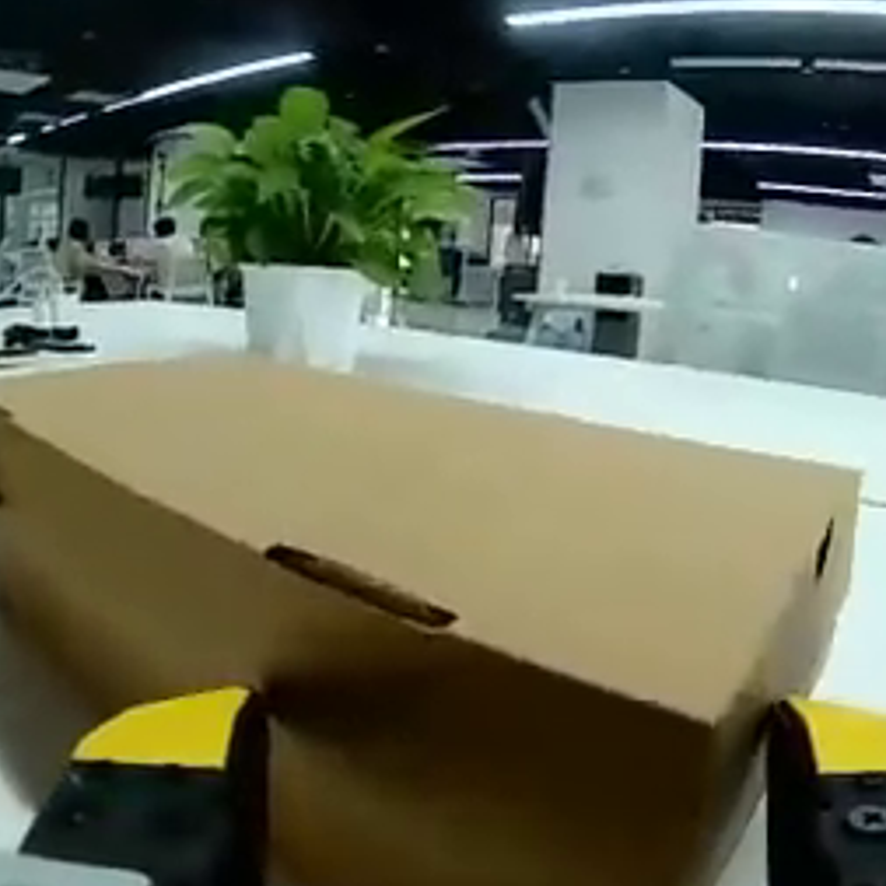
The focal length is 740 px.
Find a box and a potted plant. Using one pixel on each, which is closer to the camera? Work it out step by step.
Box: pixel (523, 628), depth: about 9.7 cm
Potted plant: pixel (320, 208), depth: about 78.4 cm
Compare the depths: 9.7 < 78.4
Closer to the camera: box
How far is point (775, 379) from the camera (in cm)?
116.5
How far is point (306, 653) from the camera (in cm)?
11.4
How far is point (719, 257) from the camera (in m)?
1.260
